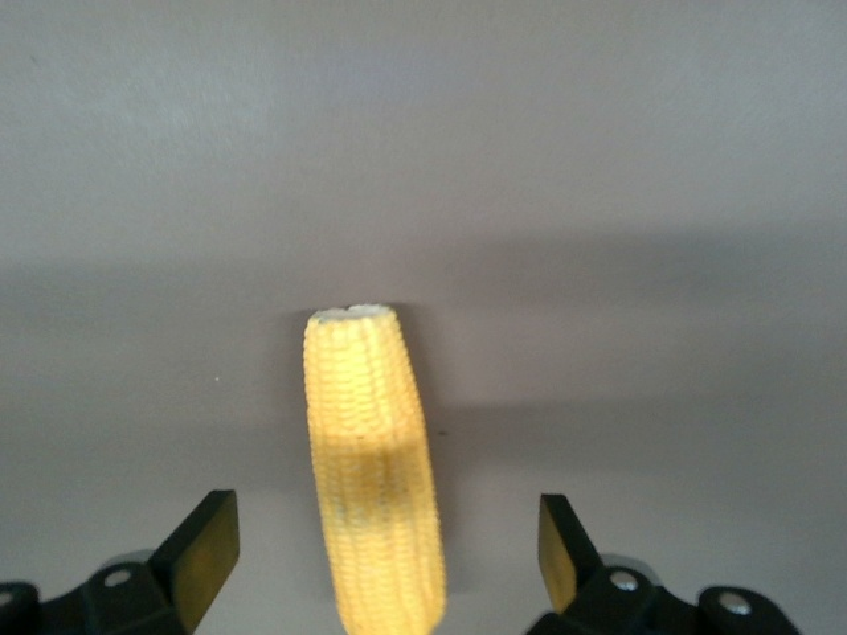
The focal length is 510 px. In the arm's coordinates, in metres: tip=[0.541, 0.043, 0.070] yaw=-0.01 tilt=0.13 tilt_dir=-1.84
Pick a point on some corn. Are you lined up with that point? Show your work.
Corn: pixel (369, 463)
Spot straight below the gripper: (401, 451)
Gap right in the image ≈ -0.012 m
Gap up in the image ≈ -0.003 m
Image right, in the arm's axes = (cos(yaw), sin(yaw)) = (cos(-0.01), sin(-0.01)) = (1.000, -0.010)
Image up, in the arm's axes = (-sin(yaw), cos(yaw)) = (0.010, 1.000)
Move = gap right × image right + gap up × image up = -0.012 × (1.000, -0.010) + (-0.003) × (0.010, 1.000) = (-0.012, -0.003) m
New position = tip + move = (0.541, 0.043) + (-0.012, -0.003) = (0.529, 0.040) m
Distance to move = √((-0.012)² + (-0.003)²) = 0.012 m
Lined up (within 0.02 m)? 0.012 < 0.02, so yes
